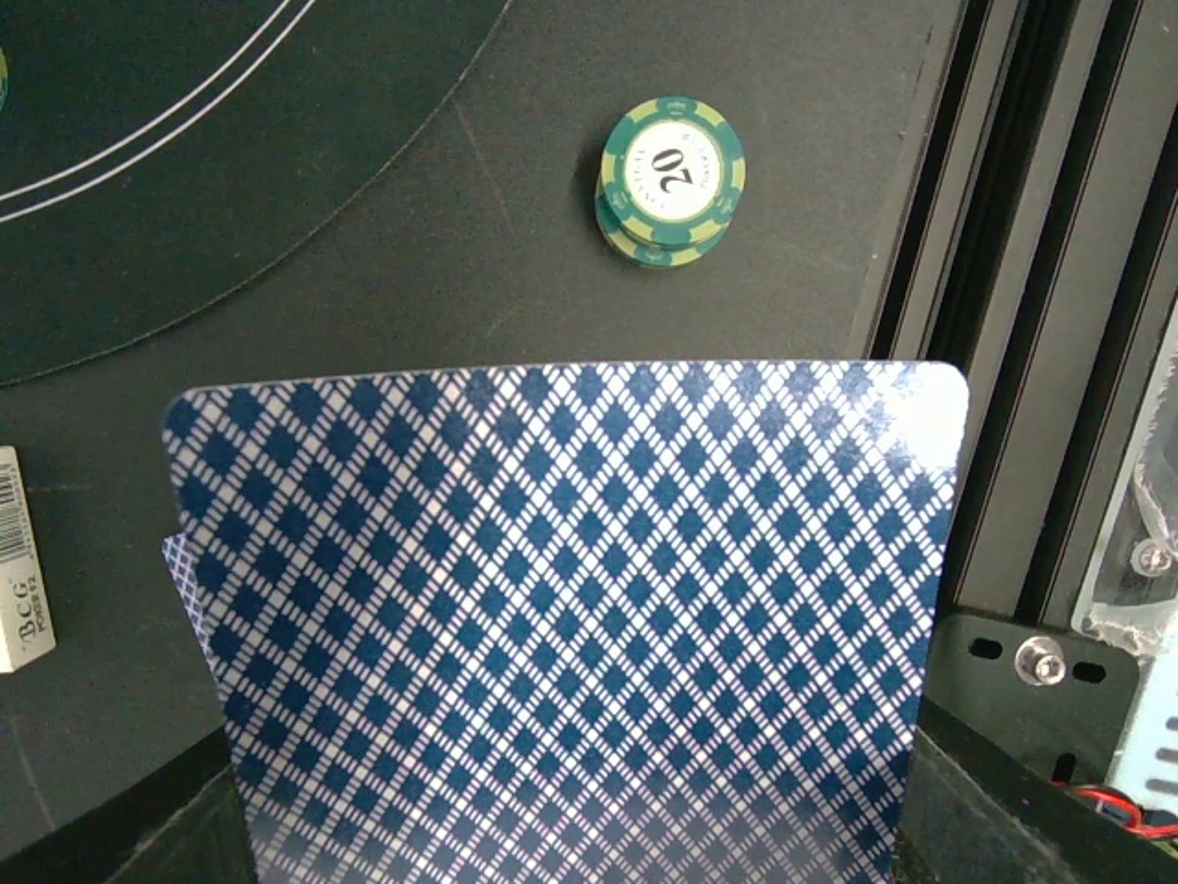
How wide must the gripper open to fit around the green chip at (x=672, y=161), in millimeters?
40
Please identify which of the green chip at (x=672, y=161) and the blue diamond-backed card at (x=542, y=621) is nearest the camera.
blue diamond-backed card
